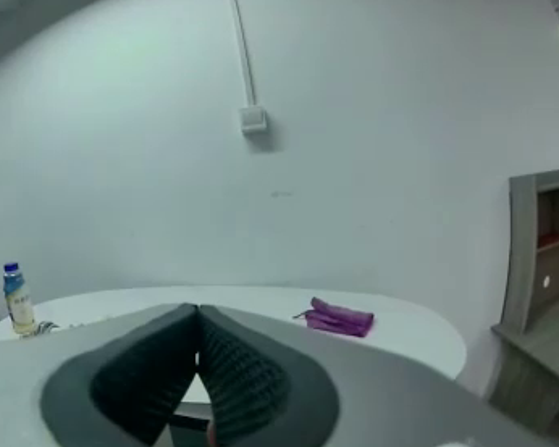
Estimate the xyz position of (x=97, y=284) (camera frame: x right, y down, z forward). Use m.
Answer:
(-0.771, 0.307, 0.875)

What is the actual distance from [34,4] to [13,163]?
43.99 inches

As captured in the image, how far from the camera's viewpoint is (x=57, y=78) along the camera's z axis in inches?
28.52

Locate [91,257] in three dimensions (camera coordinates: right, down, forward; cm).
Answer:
(-79.9, 18.2, 85.9)

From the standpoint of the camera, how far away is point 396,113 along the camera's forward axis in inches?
32.76

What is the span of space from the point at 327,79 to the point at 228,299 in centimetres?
82.8

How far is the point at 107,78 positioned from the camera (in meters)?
0.75

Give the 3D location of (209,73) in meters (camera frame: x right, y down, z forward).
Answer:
(-0.236, -0.562, 0.777)

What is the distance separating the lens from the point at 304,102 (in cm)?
81.3

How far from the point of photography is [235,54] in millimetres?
772

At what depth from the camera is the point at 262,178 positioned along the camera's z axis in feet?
2.77

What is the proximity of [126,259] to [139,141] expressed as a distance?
494 millimetres

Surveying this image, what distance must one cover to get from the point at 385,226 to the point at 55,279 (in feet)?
4.80

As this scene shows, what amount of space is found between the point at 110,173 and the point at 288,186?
714 millimetres

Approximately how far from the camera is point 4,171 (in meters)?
0.77

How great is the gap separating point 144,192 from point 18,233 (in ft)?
2.86

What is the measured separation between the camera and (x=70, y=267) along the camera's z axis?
86.3 cm

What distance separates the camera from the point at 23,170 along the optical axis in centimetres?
78.1
